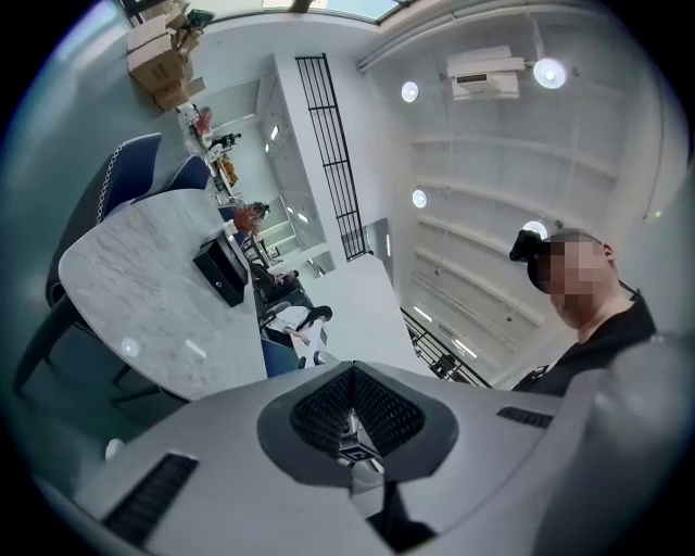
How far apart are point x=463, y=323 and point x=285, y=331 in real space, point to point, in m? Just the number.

7.00

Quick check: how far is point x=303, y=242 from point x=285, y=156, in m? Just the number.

3.04

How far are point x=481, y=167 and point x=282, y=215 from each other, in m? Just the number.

6.54

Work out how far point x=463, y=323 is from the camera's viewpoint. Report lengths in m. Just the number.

5.93

